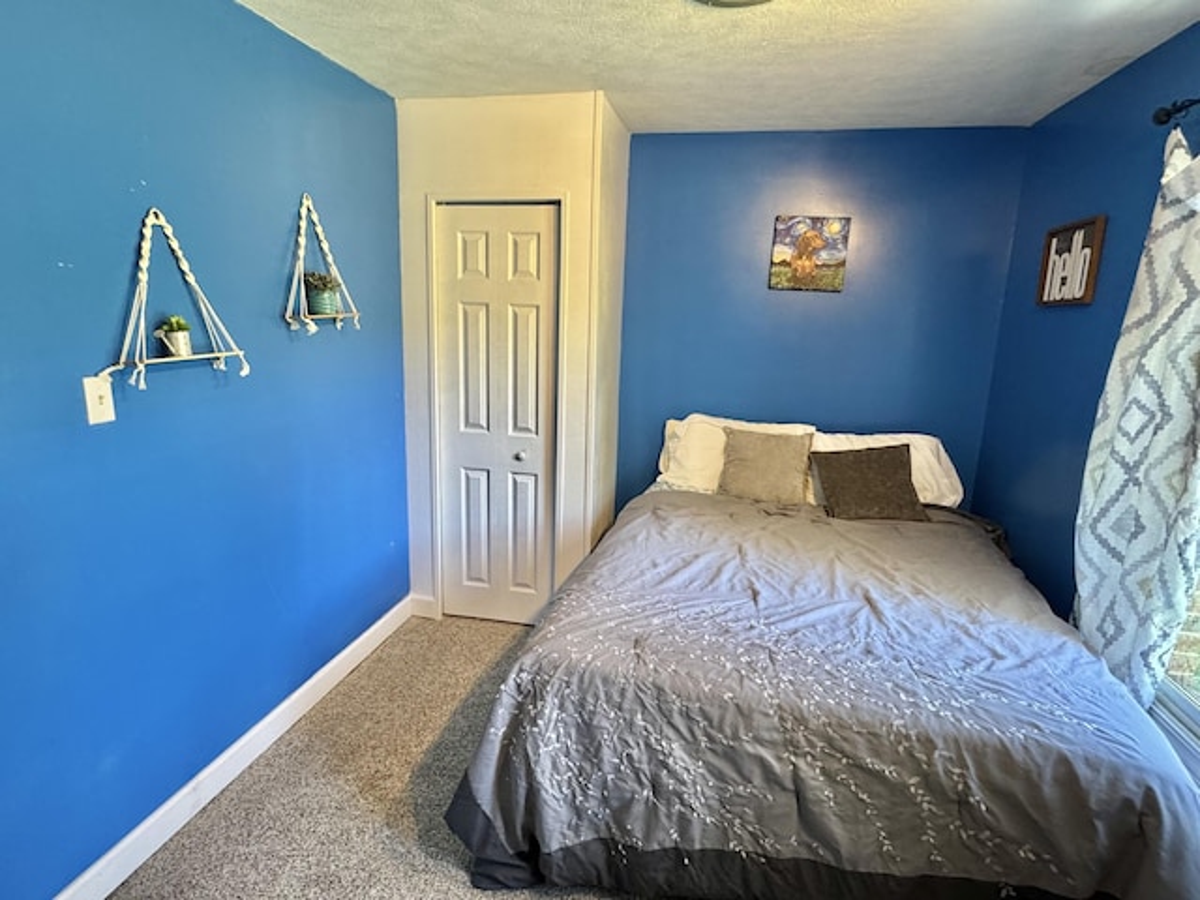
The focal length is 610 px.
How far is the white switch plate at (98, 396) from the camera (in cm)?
148.3
